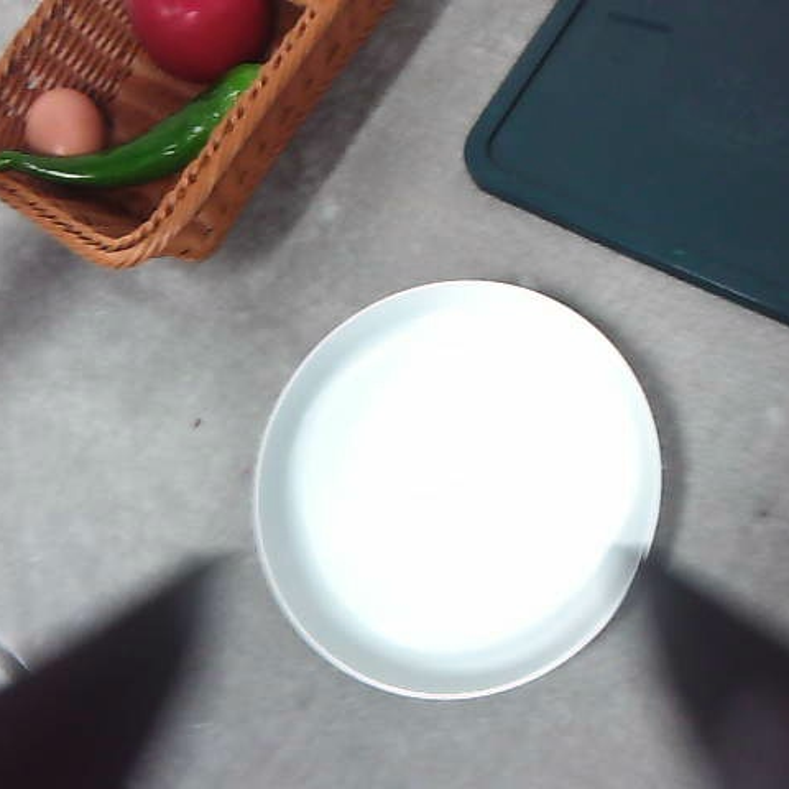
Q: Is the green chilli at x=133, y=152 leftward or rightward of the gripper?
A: Left, judging by the image.
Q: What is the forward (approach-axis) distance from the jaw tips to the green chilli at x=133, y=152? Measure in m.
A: 0.337 metres along the approach axis.
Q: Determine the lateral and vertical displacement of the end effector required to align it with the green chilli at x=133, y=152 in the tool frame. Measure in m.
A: You'd move 0.164 metres left and 0.047 metres up.
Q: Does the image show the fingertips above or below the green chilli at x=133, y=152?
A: In the image, the fingertips are below the green chilli at x=133, y=152.
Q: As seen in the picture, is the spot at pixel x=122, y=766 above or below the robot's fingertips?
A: The spot at pixel x=122, y=766 appears below the robot's fingertips in the picture.
